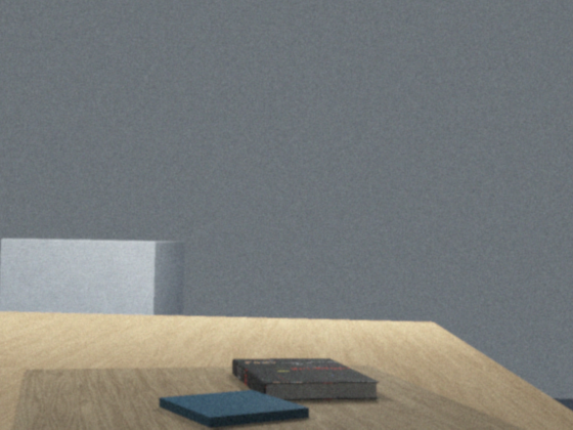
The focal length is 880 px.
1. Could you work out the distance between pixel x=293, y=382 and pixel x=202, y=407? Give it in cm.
12.8
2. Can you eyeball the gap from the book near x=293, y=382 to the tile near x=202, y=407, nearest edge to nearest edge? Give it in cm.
0.6
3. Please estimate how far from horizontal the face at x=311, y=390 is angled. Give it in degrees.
90
